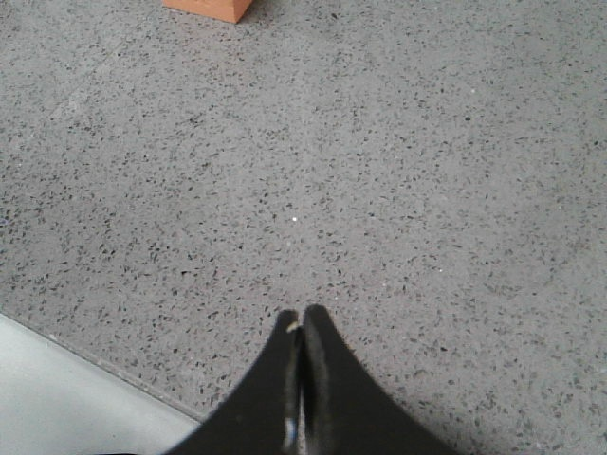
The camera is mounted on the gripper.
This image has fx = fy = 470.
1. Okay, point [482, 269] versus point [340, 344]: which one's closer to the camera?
point [340, 344]
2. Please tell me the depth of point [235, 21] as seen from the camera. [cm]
33.6 centimeters
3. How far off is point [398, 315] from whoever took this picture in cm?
22.6 centimeters
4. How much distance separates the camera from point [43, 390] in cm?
21.5 centimeters
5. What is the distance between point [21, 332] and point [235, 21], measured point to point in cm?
24.1 centimeters
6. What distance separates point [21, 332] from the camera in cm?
22.8 centimeters
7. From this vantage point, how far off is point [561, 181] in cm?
26.5 centimeters
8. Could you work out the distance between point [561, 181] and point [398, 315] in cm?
12.6 centimeters
